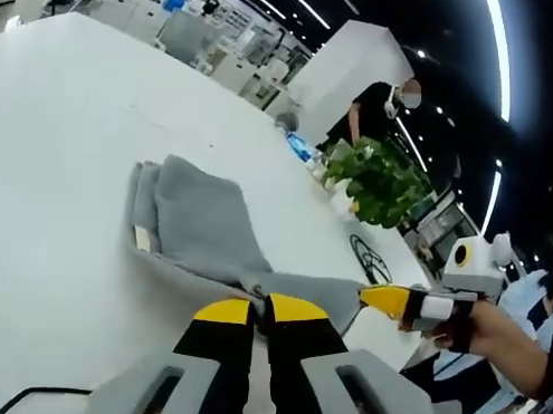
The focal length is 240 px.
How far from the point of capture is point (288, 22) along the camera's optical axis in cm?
461.1

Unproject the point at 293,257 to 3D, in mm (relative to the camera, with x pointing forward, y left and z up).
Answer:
(458, -33, -99)

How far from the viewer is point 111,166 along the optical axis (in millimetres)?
273

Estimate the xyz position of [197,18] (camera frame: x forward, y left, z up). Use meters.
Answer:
(1.703, 0.782, 1.859)

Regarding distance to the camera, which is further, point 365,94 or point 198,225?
point 365,94

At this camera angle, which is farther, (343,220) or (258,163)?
(343,220)

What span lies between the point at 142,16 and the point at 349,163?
2.557 meters

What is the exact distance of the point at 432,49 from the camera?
231.9 centimetres

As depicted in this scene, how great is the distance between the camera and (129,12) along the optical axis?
1.463 meters

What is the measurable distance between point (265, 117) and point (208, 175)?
77.9 cm

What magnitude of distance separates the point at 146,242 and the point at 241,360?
0.234 m

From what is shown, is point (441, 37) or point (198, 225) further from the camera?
point (441, 37)

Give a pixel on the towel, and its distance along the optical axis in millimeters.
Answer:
(202,223), 331 millimeters

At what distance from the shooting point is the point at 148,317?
0.193 m

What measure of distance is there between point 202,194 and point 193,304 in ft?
0.587

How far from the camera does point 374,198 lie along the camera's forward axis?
72.1 cm

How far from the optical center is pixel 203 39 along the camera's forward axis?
6.264 feet

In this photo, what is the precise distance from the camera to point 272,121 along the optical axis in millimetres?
1109
